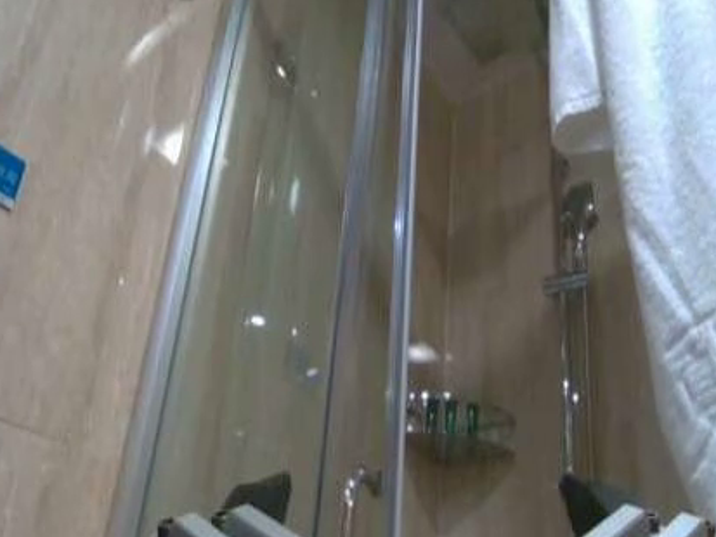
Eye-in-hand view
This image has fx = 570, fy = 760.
Input: How far away from the viewer does the spot at (x=562, y=302) sit, in metres? Leave out the unit.
Output: 1.437
Input: Camera-wise, the spot at (x=56, y=109) or the spot at (x=442, y=466), which is closer?
Output: spot at (x=56, y=109)
Input: Tell me the distance from the viewpoint to the spot at (x=331, y=262). Answer in metres. Leave out the unit.
Output: 0.734
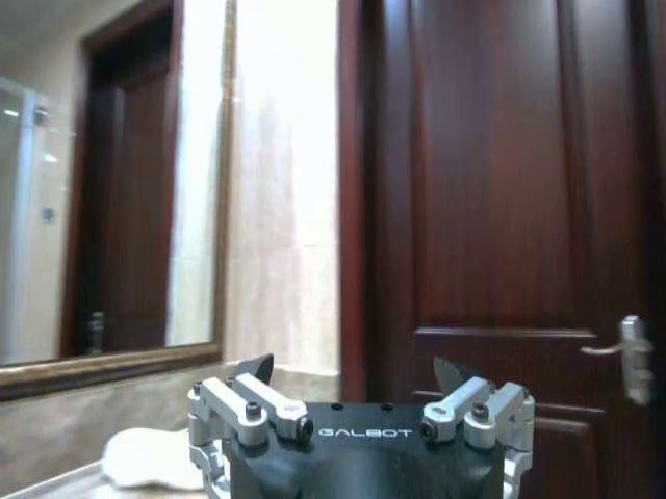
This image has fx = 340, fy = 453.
Input: How far away from the viewer does the spot at (x=224, y=160) sit, in metres? Leave out the unit.
Output: 1.075
Input: Camera-wise, the spot at (x=498, y=176) or the spot at (x=73, y=309), which is closer?
Output: spot at (x=498, y=176)
Input: Tell me the distance from the viewpoint to the spot at (x=380, y=185). Answer in metres. Leave out the unit.
Output: 1.069
